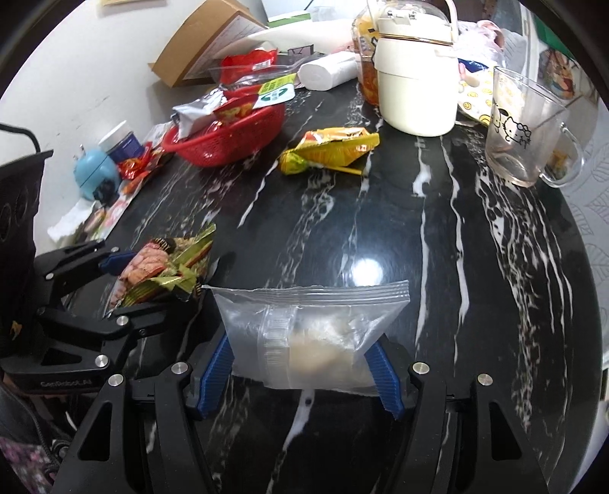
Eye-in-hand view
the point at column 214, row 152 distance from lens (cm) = 22.1
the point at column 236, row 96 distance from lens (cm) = 24.1
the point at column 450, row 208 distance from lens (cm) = 16.0
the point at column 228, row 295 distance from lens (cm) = 10.2
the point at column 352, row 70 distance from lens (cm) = 34.3
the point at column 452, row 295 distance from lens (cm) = 12.6
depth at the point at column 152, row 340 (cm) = 15.6
